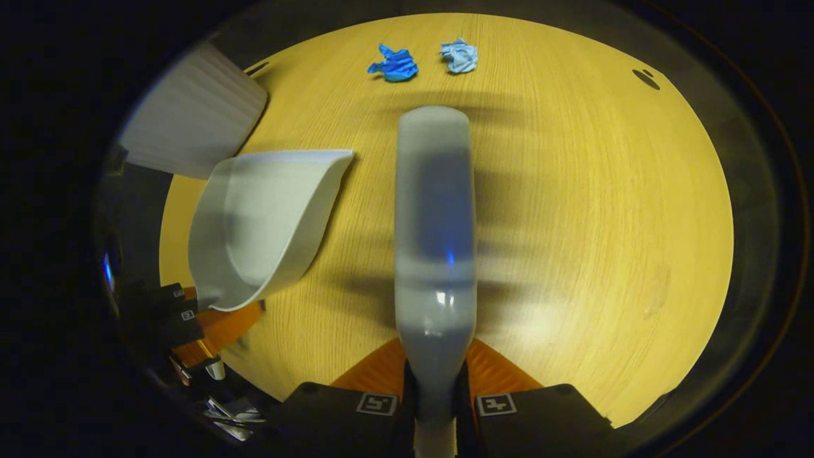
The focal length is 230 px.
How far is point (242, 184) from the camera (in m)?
0.189
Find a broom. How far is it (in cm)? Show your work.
Position in the image: (434, 220)
Opposite edges: (395, 296), (476, 296)
Apparent span = 476 - 395 = 81 px
True span ≈ 3.5 cm
Depth = focal length · true span / apparent span = 230 · 3.5 / 81 = 9.9 cm
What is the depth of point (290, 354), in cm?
17.2
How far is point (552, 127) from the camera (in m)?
0.158
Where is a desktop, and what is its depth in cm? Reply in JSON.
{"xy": [603, 213], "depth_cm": 14.7}
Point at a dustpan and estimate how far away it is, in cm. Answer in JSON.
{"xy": [261, 227], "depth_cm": 18.5}
